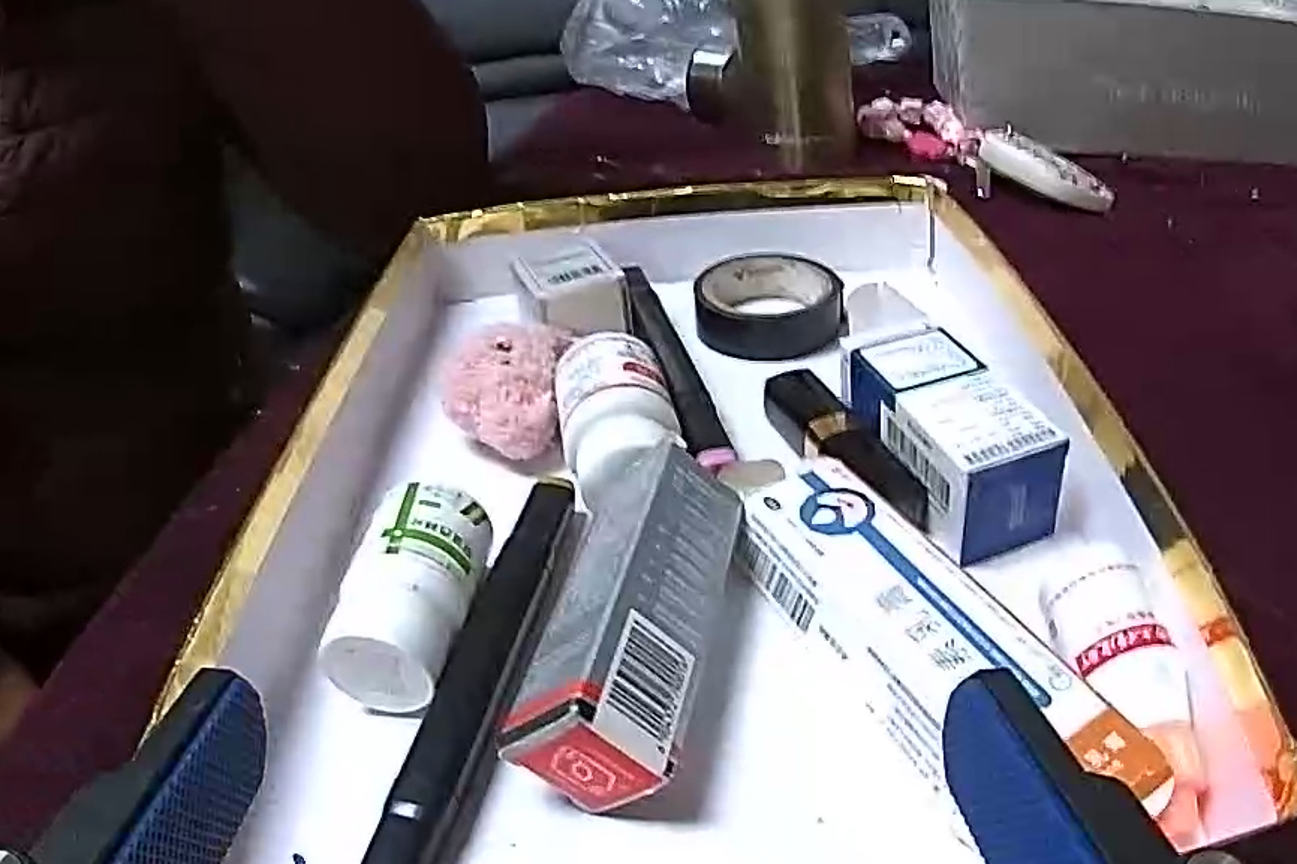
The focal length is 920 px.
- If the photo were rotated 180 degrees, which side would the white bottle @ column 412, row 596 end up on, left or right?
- right
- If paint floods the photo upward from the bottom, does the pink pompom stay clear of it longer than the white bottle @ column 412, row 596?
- yes
